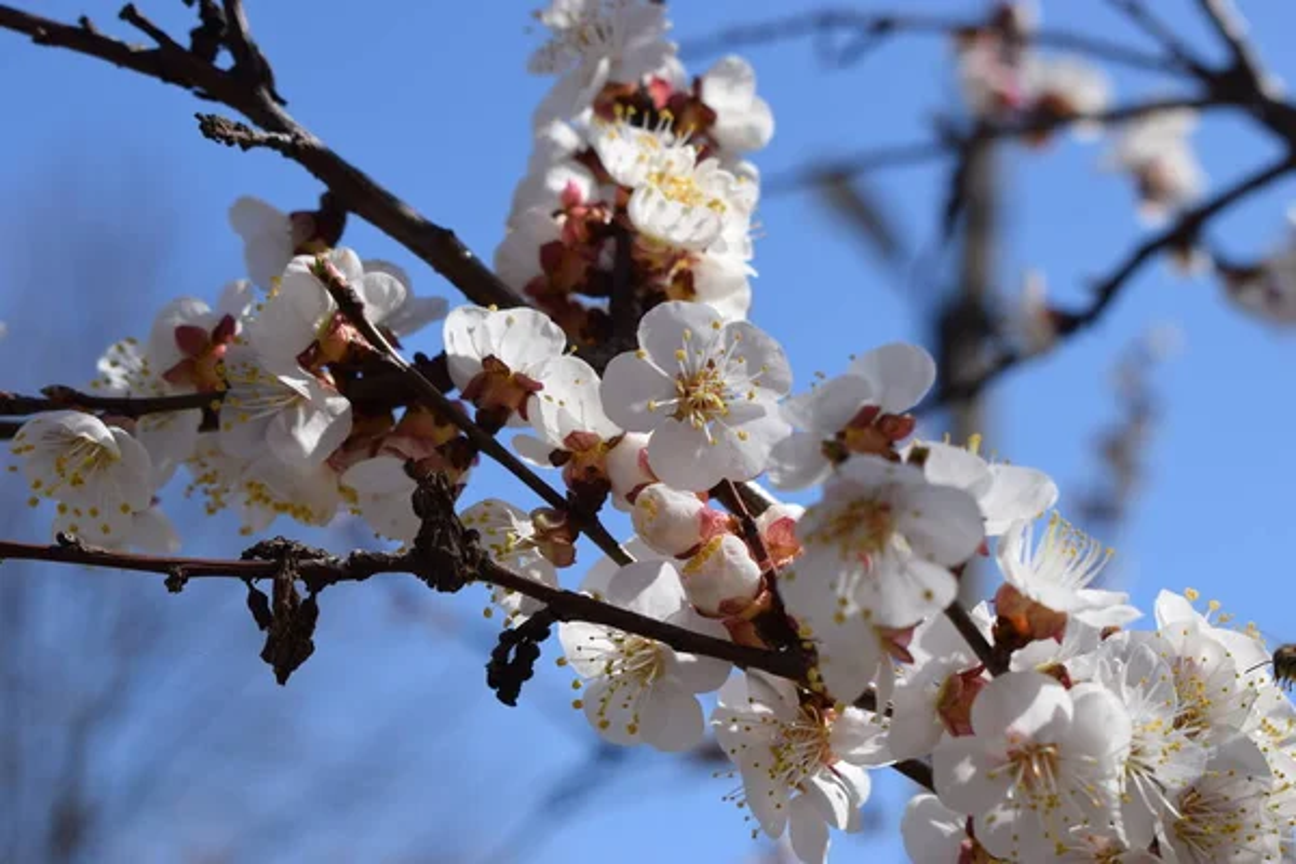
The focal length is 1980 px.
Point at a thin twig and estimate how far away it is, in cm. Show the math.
Position in the image: (461, 415)
Edge pixels: (316, 275), (623, 564)
Size in the image = √((623 − 316)² + (564 − 275)²) = 422 px
True size ≈ 5.9 cm
Distance from the camera = focal length × true size / size in the image = 1980 × 5.9 / 422 = 27.7 cm
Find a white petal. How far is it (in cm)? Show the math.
Position in the image: (897, 374)
Edge pixels: (852, 363), (932, 383)
Size in the image = √((932 − 852)² + (383 − 363)²) = 82 px
True size ≈ 1.0 cm
Distance from the camera = focal length × true size / size in the image = 1980 × 1.0 / 82 = 24.1 cm
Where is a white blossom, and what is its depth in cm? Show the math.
Position in the image: (700, 396)
Edge pixels: (642, 320), (759, 471)
Size in the image = √((759 − 642)² + (471 − 320)²) = 191 px
True size ≈ 2.6 cm
Distance from the camera = focal length × true size / size in the image = 1980 × 2.6 / 191 = 27.0 cm
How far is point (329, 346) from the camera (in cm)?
29.8
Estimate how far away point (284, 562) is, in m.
0.237
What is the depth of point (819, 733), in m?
0.277
